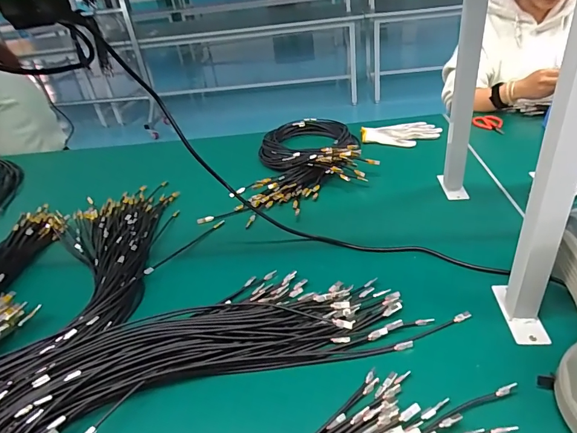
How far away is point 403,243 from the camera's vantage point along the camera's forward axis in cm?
69.9

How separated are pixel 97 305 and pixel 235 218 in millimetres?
296

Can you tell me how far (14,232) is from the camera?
0.798 metres

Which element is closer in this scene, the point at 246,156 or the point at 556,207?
the point at 556,207

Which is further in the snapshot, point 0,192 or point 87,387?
point 0,192

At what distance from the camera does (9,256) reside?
736 mm

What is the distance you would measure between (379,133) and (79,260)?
0.747 meters

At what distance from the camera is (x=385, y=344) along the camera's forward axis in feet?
1.568

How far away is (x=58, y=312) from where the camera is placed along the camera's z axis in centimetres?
60.5

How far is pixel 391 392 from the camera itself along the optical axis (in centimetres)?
42.0

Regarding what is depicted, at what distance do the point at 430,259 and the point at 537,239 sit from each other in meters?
0.200

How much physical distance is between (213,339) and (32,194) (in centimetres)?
89.6

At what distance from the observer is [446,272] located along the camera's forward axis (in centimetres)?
57.0

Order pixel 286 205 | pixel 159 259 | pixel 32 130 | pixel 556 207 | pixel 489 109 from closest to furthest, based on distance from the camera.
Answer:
pixel 556 207
pixel 159 259
pixel 286 205
pixel 489 109
pixel 32 130

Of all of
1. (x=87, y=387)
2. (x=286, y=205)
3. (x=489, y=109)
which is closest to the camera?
(x=87, y=387)

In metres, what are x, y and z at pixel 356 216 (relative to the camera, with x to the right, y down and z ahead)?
(0.134, 0.001, 0.755)

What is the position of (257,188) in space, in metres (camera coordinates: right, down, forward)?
(-0.066, -0.059, 0.848)

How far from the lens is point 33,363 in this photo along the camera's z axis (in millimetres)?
510

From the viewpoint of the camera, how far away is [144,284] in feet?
2.094

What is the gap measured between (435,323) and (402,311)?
4.4 centimetres

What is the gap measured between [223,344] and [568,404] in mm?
376

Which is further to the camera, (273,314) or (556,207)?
(273,314)

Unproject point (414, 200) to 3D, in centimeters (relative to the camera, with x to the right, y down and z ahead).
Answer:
(25.1, -3.2, 76.7)
